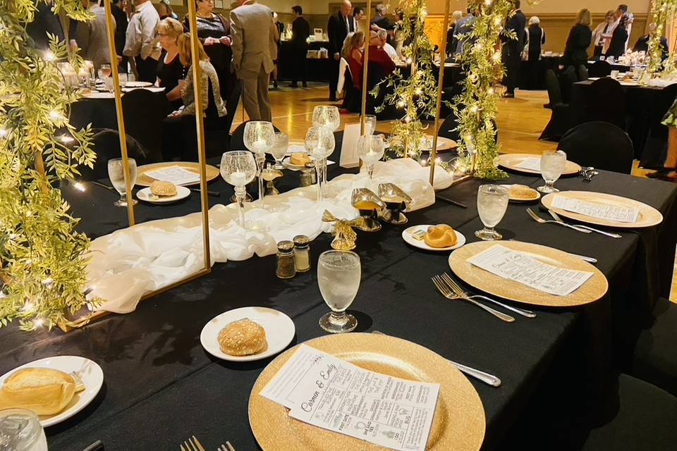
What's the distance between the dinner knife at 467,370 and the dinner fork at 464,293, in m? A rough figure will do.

Roughly 0.25 m in a straight line.

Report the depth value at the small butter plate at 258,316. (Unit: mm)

It's about 1191 mm away.

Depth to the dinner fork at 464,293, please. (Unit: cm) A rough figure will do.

131 cm.

